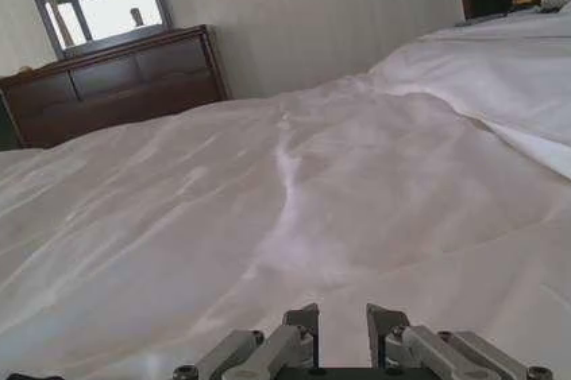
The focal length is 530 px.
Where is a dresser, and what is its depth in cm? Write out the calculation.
Position in the image: (166, 74)
Endpoints: (9, 117), (216, 60)
Size in the image = sqrt((216 - 9)^2 + (117 - 60)^2) = 215 px
Actual size ≈ 111.7 cm
Distance from the camera = focal length * actual size / size in the image = 530 * 111.7 / 215 = 275.4 cm
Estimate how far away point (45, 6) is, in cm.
297.0
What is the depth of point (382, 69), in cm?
124.7
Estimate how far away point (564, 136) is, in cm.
43.1
